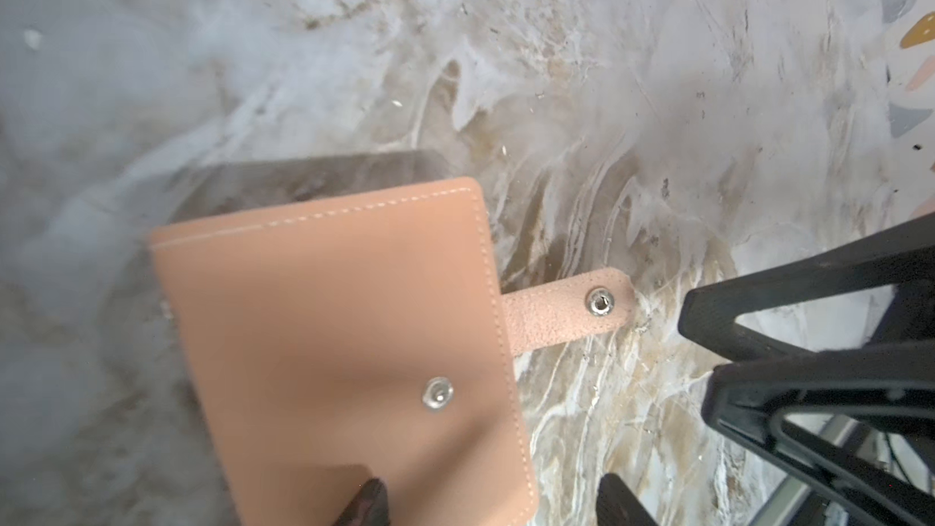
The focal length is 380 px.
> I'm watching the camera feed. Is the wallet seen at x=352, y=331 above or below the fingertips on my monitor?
Above
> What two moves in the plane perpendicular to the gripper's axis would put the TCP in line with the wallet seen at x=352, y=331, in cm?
3.1 to the left, 4.0 up
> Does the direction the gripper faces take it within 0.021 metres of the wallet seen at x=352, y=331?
No
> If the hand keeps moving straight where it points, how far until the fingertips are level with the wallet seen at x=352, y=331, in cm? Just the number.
1.0
